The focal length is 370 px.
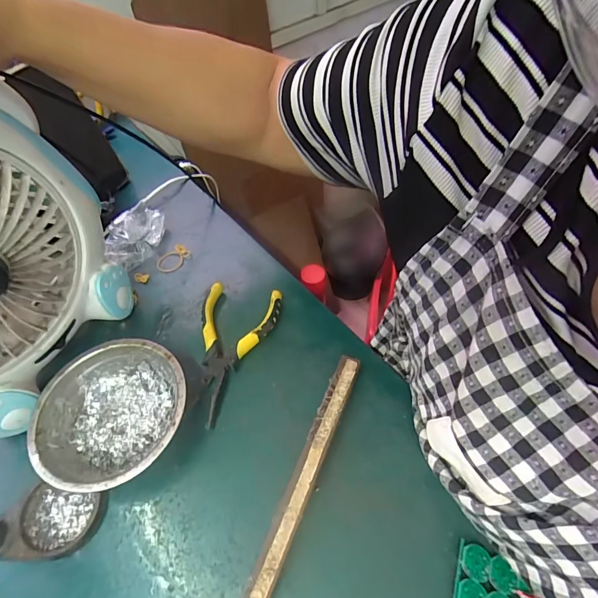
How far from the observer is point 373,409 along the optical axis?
13.30 inches

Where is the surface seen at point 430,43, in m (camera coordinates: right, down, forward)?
(0.071, -0.137, 0.198)

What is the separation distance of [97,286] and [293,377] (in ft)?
0.699

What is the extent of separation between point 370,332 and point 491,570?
2.591 ft

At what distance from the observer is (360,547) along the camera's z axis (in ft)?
0.926

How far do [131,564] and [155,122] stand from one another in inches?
14.01

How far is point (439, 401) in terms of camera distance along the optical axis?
24.7cm

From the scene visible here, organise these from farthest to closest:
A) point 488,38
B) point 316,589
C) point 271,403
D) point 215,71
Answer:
point 271,403, point 215,71, point 316,589, point 488,38

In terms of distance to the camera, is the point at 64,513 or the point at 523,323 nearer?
the point at 523,323

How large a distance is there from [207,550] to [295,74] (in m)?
0.371

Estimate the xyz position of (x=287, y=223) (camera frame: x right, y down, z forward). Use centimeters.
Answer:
(-3.0, -20.1, 97.7)

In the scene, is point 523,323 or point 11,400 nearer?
point 523,323

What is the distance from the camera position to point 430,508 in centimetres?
28.9

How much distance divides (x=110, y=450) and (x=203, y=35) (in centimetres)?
35.1

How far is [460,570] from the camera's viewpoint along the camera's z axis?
26.3 centimetres

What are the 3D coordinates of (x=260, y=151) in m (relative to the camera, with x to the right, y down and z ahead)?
(-0.036, -0.136, 0.340)

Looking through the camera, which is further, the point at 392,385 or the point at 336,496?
the point at 392,385

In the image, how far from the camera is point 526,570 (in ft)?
0.751

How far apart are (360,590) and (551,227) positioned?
27.3 centimetres

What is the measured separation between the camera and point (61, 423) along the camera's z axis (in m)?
0.328

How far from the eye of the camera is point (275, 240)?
3.321 ft

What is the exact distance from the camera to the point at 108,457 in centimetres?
31.8

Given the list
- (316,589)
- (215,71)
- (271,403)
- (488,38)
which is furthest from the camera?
(271,403)
